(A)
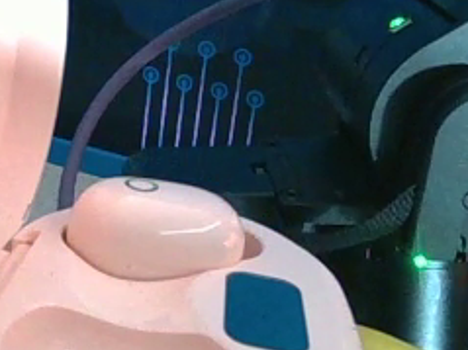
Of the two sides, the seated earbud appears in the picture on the left.
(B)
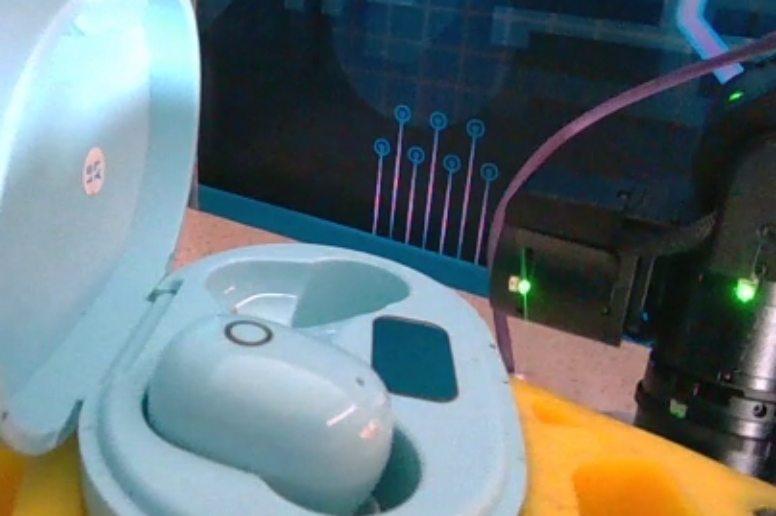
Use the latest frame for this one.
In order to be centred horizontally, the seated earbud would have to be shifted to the right.
